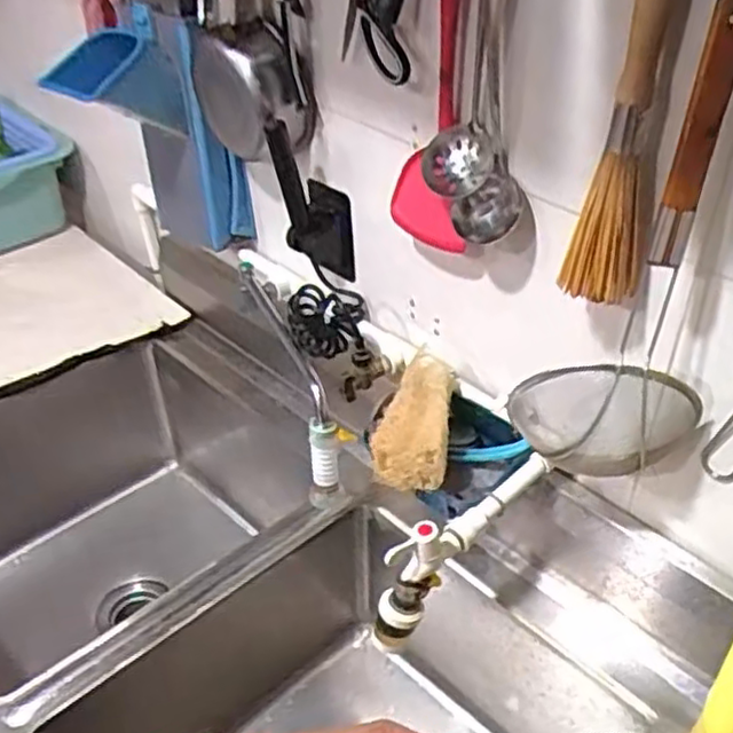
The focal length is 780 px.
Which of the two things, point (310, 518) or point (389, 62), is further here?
point (310, 518)

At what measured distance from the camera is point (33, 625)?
1.232 metres

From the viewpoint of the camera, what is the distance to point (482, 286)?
2.772 ft

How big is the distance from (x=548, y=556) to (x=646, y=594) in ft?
0.398

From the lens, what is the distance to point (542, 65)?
68.8 centimetres

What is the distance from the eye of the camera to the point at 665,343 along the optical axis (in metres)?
0.692

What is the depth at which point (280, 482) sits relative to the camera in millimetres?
1447

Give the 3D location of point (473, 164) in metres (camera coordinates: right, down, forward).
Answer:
(0.106, -0.191, 0.764)

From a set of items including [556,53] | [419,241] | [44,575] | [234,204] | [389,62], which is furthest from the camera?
[44,575]

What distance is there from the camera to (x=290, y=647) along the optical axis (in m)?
1.138

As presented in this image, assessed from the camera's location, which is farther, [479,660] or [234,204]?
[234,204]

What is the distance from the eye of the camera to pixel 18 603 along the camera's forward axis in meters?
1.247

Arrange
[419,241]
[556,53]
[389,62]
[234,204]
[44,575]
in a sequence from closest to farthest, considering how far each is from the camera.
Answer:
[556,53] < [389,62] < [419,241] < [234,204] < [44,575]

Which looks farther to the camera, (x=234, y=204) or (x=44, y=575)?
(x=44, y=575)

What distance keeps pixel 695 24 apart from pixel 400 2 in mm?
295

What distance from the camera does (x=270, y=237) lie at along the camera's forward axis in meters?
1.102

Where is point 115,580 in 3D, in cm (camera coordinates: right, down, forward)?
(-40.8, 35.7, 131.7)

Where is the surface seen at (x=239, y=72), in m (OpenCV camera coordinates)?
(-0.136, -0.326, 0.943)

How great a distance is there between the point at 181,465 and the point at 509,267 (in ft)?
2.754

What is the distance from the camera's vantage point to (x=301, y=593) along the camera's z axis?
1091 millimetres

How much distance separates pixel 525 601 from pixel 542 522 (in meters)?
0.099

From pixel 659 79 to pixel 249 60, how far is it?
19.76 inches

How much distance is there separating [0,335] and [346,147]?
68.1 centimetres
